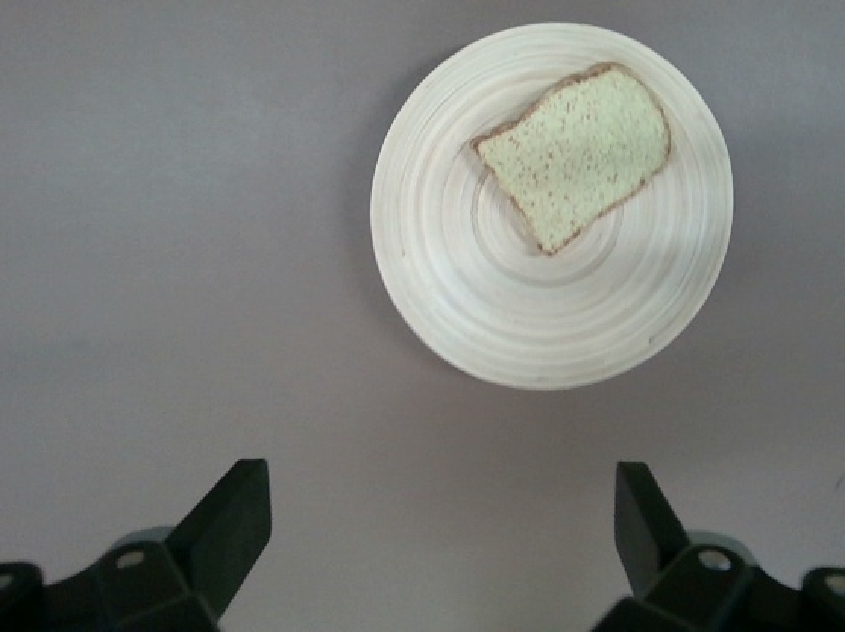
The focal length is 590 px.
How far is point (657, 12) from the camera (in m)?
0.501
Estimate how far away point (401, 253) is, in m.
0.493
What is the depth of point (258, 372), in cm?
52.6
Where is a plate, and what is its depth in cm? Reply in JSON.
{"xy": [445, 284], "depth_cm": 51.2}
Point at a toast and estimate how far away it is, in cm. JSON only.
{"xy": [574, 155], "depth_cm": 48.8}
